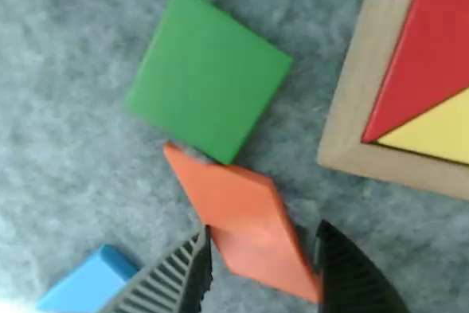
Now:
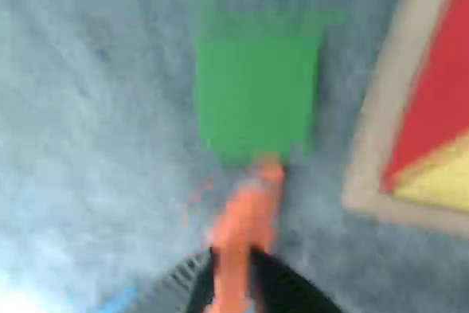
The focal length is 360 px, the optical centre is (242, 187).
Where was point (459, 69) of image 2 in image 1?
[455, 16]
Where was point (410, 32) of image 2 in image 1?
out of view
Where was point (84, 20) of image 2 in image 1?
out of view
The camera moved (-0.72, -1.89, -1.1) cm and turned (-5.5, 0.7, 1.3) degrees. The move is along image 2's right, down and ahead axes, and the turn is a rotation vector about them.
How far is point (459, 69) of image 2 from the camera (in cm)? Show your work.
Match in image 1: (455, 16)
Lens distortion: small
With the camera's turn undone = (455, 16) rotated by (5.5, -0.7, -1.3) degrees = (456, -32)
Shift in y = -32 - 69 = -101 px
Pixels from centre = -32 - 187 = -219 px
Depth = (focal length · move down - pixels from centre · move ahead) / shift = (360 · (-1.89) - (-219) · (-1.1)) / (-101) = (-680.4 - 240.9) / (-101) = -921.3 / (-101) = 9.1 cm
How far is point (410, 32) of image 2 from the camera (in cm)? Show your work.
Match in image 1: out of view, so can't triangulate
Depth by eye ≈ 9.0 cm
